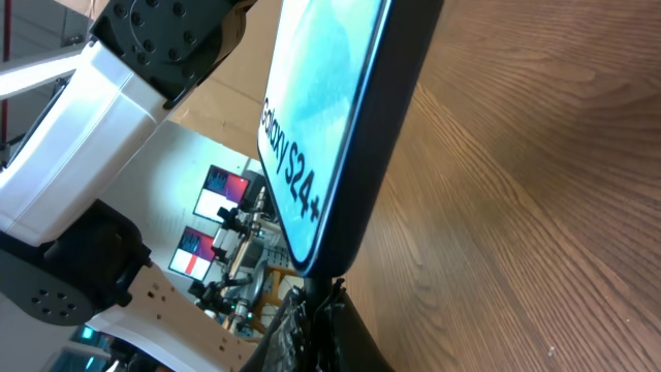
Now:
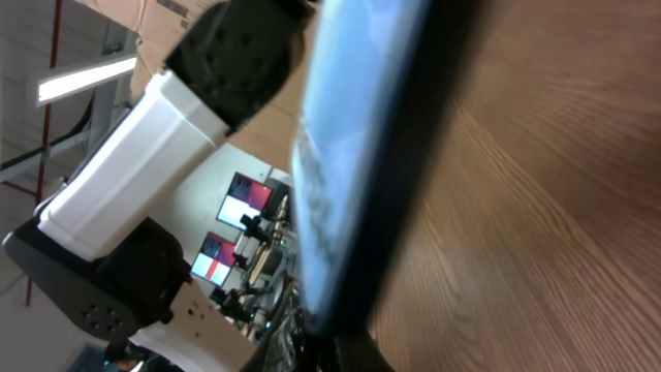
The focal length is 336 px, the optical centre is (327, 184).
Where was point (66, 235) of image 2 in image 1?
[7, 220]
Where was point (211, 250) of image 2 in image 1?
[189, 245]
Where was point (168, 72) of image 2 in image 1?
[97, 43]
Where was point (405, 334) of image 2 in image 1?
[373, 308]
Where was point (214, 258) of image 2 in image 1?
[193, 253]
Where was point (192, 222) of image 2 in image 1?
[169, 218]
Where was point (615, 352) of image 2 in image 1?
[550, 302]
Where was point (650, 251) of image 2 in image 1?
[581, 208]
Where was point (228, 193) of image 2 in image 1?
[204, 187]
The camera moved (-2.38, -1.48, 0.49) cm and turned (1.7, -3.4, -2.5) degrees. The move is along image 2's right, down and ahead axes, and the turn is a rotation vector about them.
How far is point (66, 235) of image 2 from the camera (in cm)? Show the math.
Same point in image 1: (7, 220)
Lens distortion: small
Without the rotation = (7, 220) rotated by (-1.7, 3.4, 2.5) degrees = (41, 215)
Shift in x = 41 − 66 = -25 px
Pixels from centre = 41 − 327 = -286 px
Depth = (focal length × move right − pixels from centre × move ahead) / shift = (336 × (-2.38) − (-286) × 0.49) / (-25) = (-799.68 − (-140.14)) / (-25) = -659.54 / (-25) = 26.4 cm
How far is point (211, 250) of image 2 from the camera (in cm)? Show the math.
Same point in image 1: (189, 245)
Lens distortion: small
Without the rotation = (189, 245) rotated by (-1.7, 3.4, 2.5) degrees = (208, 248)
Shift in x = 208 − 211 = -3 px, too small to triangulate
Depth by eye ≈ 357.4 cm
